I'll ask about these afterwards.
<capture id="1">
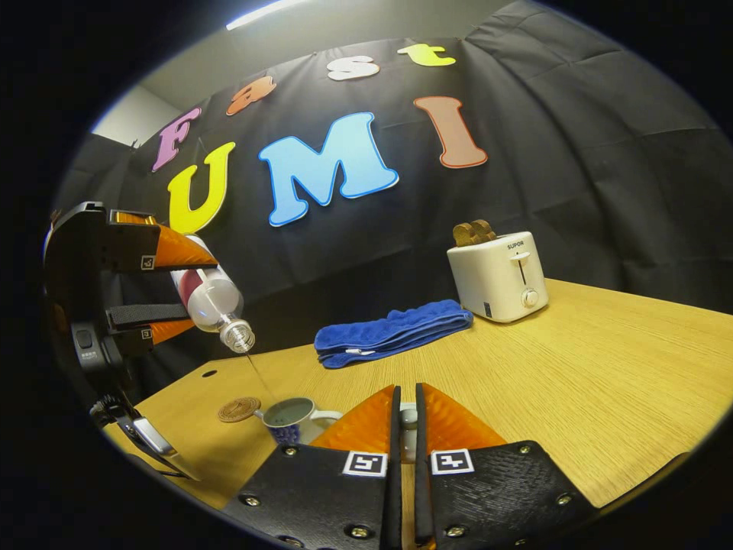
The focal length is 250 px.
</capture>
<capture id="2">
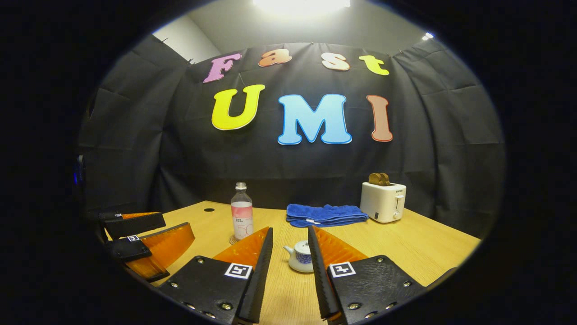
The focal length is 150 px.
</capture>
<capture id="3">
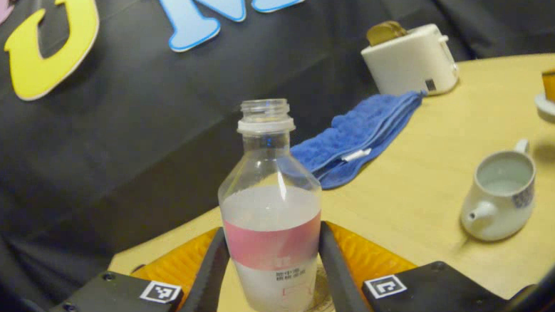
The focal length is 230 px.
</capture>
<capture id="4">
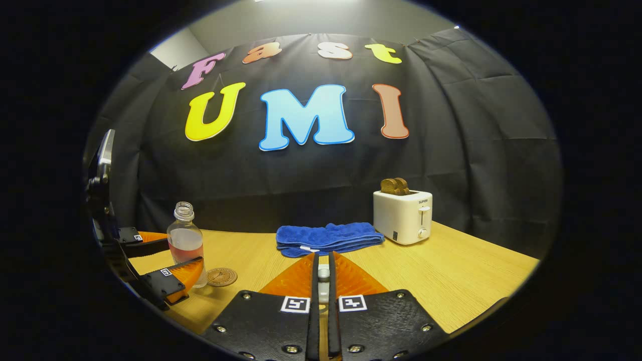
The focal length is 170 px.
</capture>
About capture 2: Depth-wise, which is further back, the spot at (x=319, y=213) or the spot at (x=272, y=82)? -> The spot at (x=272, y=82)
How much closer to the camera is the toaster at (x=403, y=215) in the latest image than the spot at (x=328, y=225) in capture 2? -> 9.4 cm
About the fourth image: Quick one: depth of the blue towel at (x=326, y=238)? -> 47.7 cm
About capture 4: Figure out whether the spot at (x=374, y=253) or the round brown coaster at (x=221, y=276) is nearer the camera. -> The round brown coaster at (x=221, y=276)
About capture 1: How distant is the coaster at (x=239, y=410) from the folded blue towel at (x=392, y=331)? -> 33.4 cm
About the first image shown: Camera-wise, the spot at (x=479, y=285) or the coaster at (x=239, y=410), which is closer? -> The coaster at (x=239, y=410)
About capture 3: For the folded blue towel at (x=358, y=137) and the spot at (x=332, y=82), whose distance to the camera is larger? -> The spot at (x=332, y=82)
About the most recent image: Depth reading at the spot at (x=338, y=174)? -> 60.7 cm
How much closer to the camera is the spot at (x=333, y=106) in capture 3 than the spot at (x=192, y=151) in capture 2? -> 18.9 cm
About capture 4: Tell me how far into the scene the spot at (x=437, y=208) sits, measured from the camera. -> 60.3 cm
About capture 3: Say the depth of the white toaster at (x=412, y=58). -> 41.0 cm
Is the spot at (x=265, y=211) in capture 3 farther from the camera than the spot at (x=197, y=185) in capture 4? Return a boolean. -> False
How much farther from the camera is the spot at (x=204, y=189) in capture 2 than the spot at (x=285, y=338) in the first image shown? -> 10.1 cm
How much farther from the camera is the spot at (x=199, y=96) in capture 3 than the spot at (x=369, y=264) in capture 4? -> 11.1 cm
